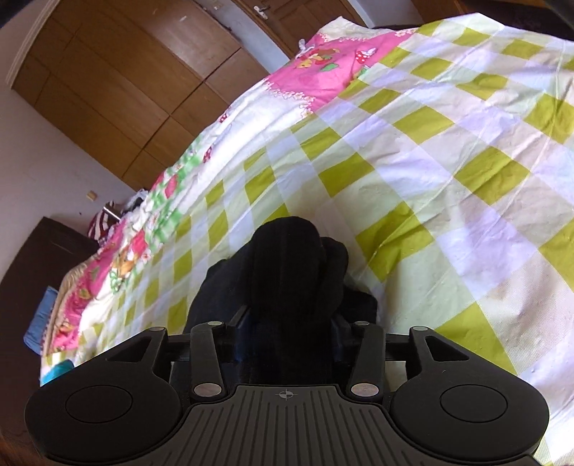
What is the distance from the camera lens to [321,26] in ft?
6.48

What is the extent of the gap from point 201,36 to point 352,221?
86.12 inches

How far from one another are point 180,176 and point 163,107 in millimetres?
1570

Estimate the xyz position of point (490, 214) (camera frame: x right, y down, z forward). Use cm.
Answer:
(14.9, -2.4, 15.4)

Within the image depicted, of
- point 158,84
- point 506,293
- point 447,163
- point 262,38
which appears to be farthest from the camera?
point 262,38

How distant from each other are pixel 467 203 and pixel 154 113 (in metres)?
2.38

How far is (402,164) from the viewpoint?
237mm

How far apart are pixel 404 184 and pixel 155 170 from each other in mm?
2492

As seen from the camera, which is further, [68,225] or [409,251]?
[68,225]

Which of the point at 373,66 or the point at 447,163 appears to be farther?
the point at 373,66

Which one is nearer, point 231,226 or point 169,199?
point 231,226

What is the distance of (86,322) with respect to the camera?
73.9cm

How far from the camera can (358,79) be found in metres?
0.42

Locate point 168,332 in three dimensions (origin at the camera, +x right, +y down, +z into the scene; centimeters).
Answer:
(-18.9, 13.7, 37.9)

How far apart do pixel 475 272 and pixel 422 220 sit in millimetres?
65

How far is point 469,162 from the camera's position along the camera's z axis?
19.1 centimetres

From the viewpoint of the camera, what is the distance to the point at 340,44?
2.115 feet

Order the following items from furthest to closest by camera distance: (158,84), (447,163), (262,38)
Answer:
(262,38), (158,84), (447,163)

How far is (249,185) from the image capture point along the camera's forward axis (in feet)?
1.37

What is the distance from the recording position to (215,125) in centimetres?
100.5

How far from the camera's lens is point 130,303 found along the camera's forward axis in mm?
576

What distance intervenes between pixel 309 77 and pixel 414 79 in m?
0.26

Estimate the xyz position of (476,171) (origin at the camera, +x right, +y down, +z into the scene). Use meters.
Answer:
(0.162, -0.064, 0.181)
